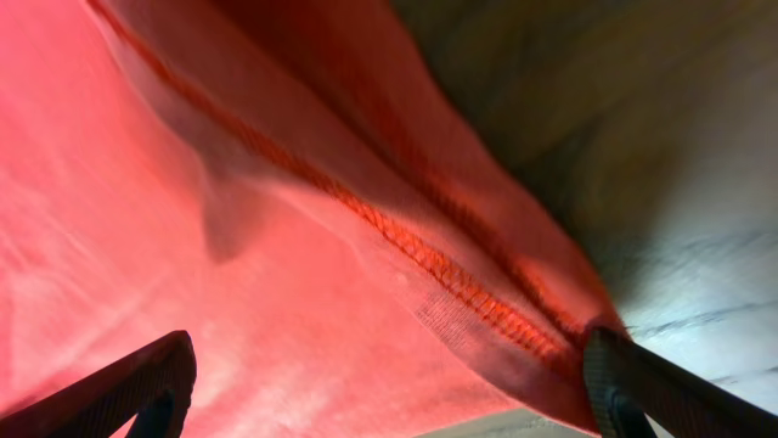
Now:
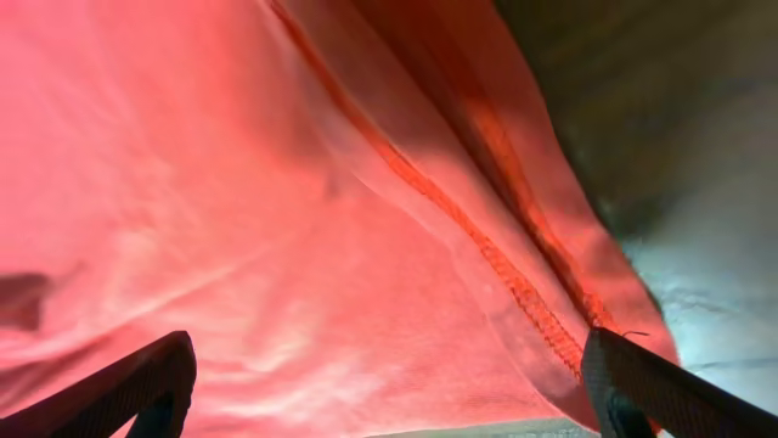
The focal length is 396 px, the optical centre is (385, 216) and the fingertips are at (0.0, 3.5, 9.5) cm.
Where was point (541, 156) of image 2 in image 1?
[418, 100]
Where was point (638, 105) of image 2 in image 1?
[520, 36]
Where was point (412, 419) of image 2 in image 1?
[364, 435]
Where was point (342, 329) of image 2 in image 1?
[266, 347]
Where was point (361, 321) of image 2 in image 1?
[284, 337]
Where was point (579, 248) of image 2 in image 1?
[492, 209]
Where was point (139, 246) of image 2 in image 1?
[35, 290]
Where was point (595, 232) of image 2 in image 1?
[505, 188]
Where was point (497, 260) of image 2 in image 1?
[402, 239]
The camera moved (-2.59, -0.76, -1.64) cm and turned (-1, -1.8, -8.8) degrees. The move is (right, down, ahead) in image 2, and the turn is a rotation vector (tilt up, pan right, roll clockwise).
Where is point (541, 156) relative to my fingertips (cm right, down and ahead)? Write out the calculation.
Match in image 1: (418, 100)
Lens distortion: small
Without the rotation = (418, 100) rotated by (1, 1.8, 8.8) degrees = (449, 99)
Shift in x = 449 - 541 = -92 px
Pixels from centre = 449 - 385 = 64 px
Depth = (focal length * move right - pixels from centre * move ahead) / shift = (396 * (-2.59) - 64 * (-1.64)) / (-92) = (-1025.64 - (-104.96)) / (-92) = -920.68 / (-92) = 10.0 cm
Right of the camera = (x - centre x) * depth / focal length = (541 - 385) * 10.0 / 396 = 3.9 cm
Down from the camera = (y - centre y) * depth / focal length = (156 - 216) * 10.0 / 396 = -1.5 cm
Offset = (right, down, depth) - fingertips = (3.9, -1.5, 10.0) - (0.0, 3.5, 9.5) = (3.9, -5.0, 0.5) cm
Between the fingers? no
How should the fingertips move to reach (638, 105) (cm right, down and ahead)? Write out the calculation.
Match in image 1: (520, 36)
Lens distortion: small
Without the rotation = (520, 36) rotated by (1, 1.8, 8.8) degrees = (562, 50)
Shift in x = 562 - 638 = -76 px
Pixels from centre = 562 - 385 = 177 px
Depth = (focal length * move right - pixels from centre * move ahead) / shift = (396 * (-2.59) - 177 * (-1.64)) / (-76) = (-1025.64 - (-290.28)) / (-76) = -735.36 / (-76) = 9.7 cm
Right of the camera = (x - centre x) * depth / focal length = (638 - 385) * 9.7 / 396 = 6.2 cm
Down from the camera = (y - centre y) * depth / focal length = (105 - 216) * 9.7 / 396 = -2.7 cm
Offset = (right, down, depth) - fingertips = (6.2, -2.7, 9.7) - (0.0, 3.5, 9.5) = (6.2, -6.2, 0.2) cm
Between the fingers? no
